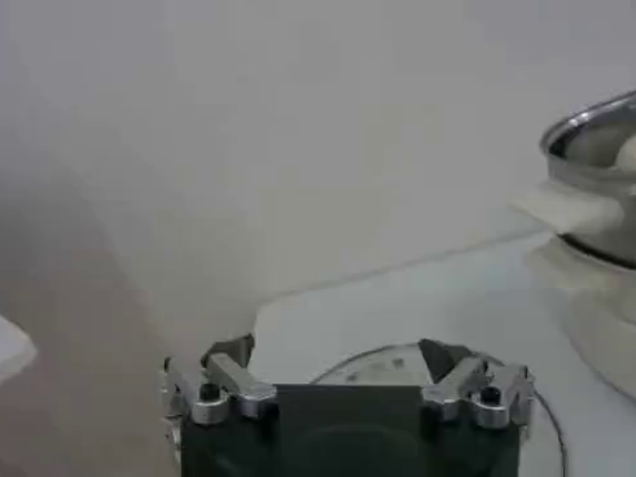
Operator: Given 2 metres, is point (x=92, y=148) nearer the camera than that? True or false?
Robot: True
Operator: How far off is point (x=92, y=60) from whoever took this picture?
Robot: Roughly 0.650 metres
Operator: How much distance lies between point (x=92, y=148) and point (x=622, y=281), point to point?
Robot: Roughly 0.736 metres
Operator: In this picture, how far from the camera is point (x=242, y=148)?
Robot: Roughly 0.680 metres
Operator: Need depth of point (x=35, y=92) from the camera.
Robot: Roughly 0.678 metres
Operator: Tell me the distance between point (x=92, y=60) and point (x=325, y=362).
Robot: Roughly 0.570 metres
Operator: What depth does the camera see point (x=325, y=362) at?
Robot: Roughly 0.563 metres
